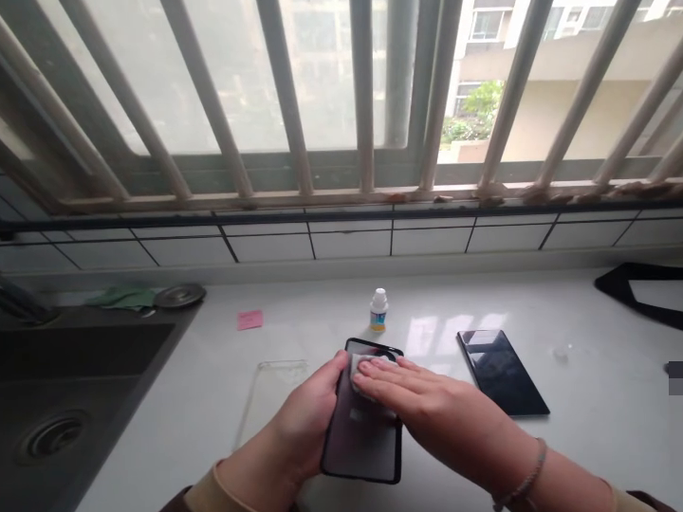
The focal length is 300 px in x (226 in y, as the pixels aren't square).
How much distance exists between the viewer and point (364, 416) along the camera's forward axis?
27.9 centimetres

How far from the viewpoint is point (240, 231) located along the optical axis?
0.564 meters

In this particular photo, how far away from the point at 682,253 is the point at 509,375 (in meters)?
0.554

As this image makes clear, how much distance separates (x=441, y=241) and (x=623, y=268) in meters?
0.390

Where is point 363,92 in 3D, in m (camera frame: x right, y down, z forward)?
(0.031, -0.279, 0.424)

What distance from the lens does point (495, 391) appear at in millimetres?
356

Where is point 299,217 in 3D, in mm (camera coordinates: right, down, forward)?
(-70, -85, 542)

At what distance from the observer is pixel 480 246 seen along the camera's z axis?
0.579 meters

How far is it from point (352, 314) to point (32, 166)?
0.648m

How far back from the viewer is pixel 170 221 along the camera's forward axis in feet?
1.820

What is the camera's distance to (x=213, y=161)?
0.500 m

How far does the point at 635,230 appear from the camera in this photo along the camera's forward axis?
0.565m

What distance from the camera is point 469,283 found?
21.95 inches

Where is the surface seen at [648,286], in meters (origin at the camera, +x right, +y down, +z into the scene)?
(0.541, 0.073, 0.488)

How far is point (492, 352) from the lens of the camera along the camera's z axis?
41.0 cm
